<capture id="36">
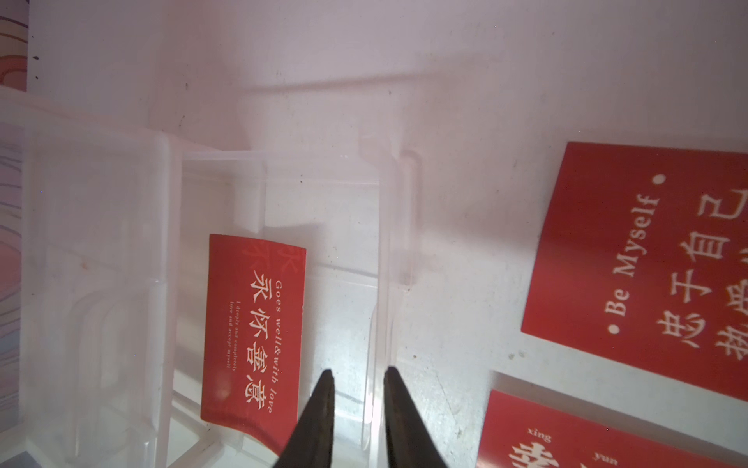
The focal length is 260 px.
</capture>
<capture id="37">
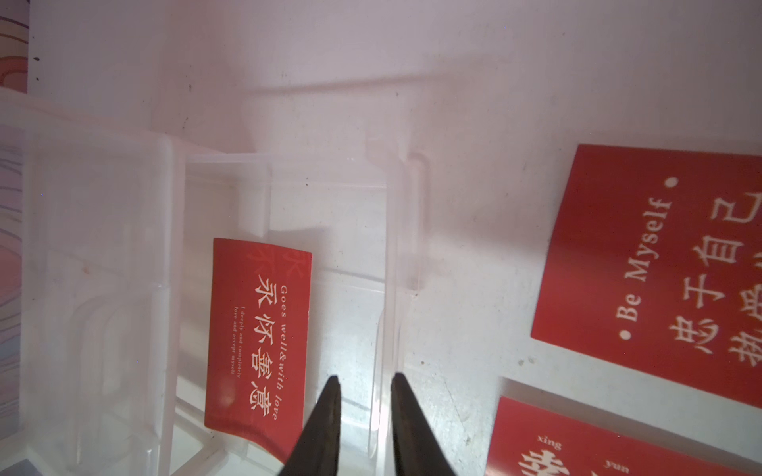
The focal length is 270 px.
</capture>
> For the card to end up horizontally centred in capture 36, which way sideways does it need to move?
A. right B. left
A
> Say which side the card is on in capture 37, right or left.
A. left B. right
A
